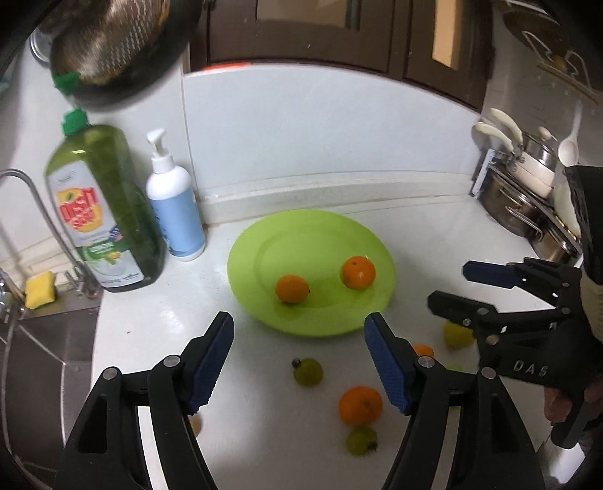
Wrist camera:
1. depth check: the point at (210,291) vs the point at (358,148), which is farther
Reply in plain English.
The more distant is the point at (358,148).
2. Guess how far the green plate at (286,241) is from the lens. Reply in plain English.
The camera is 34.3 cm from the green plate at (286,241).
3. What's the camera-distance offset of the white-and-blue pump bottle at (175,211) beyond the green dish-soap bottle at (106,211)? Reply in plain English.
The white-and-blue pump bottle at (175,211) sits 6.9 cm further back.
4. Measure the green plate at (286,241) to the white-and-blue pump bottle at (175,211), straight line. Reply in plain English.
They're about 16.5 cm apart.
